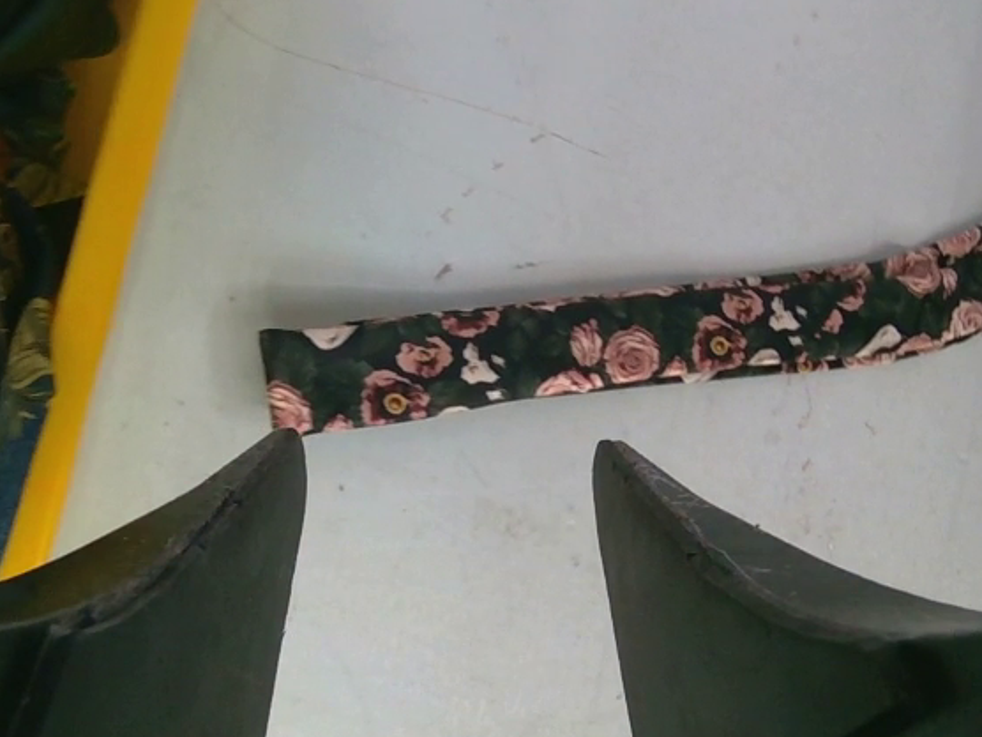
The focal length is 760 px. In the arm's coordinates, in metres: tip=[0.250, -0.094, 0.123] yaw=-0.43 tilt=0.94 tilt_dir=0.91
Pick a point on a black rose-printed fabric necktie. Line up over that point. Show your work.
Black rose-printed fabric necktie: pixel (403, 368)
Spot straight below the gripper: (353, 430)
Offset right in the picture ≈ 0.016 m
Offset up in the picture ≈ 0.020 m
Picture right, in the arm's axes = (cos(yaw), sin(yaw)) = (cos(-0.43), sin(-0.43)) = (0.909, -0.417)
Picture up, in the arm's axes = (-sin(yaw), cos(yaw)) = (0.417, 0.909)
Move = offset right × picture right + offset up × picture up = 0.016 × (0.909, -0.417) + 0.020 × (0.417, 0.909) = (0.023, 0.012) m
New position = tip + move = (0.250, -0.094) + (0.023, 0.012) = (0.273, -0.082) m
Length of the move = √(0.023² + 0.012²) = 0.026 m
Already lined up (within 0.02 m)? 0.026 ≥ 0.02, so no
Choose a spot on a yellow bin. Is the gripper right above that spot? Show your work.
Yellow bin: pixel (119, 112)
Spot straight below the gripper: (353, 430)
Offset right in the picture ≈ -0.065 m
Offset up in the picture ≈ 0.079 m
Picture right, in the arm's axes = (cos(yaw), sin(yaw)) = (cos(-0.43), sin(-0.43)) = (0.909, -0.417)
Picture up, in the arm's axes = (-sin(yaw), cos(yaw)) = (0.417, 0.909)
Move = offset right × picture right + offset up × picture up = -0.065 × (0.909, -0.417) + 0.079 × (0.417, 0.909) = (-0.026, 0.099) m
New position = tip + move = (0.250, -0.094) + (-0.026, 0.099) = (0.224, 0.005) m
Length of the move = √((-0.026)² + 0.099²) = 0.102 m
Lined up (within 0.02 m)? 0.102 ≥ 0.02, so no
